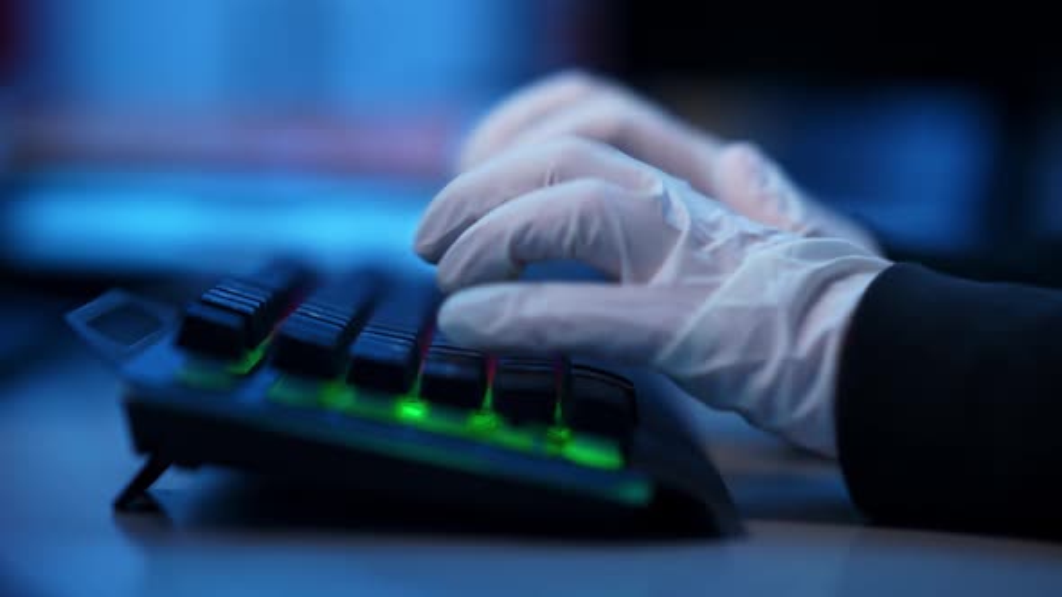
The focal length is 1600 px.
From where the picture was taken, the white latex glove at pixel (661, 286) is about 45.1 cm away.
